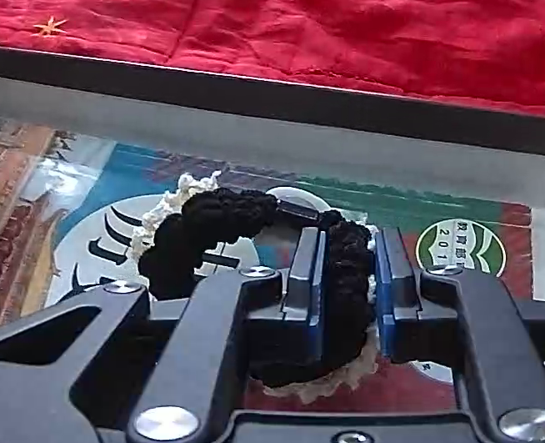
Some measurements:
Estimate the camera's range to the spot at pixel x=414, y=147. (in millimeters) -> 209
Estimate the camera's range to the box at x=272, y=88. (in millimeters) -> 213
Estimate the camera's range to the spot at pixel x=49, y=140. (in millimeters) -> 240
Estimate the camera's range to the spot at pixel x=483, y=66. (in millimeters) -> 275
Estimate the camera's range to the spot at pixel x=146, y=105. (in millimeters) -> 229
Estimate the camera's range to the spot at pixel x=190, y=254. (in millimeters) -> 145
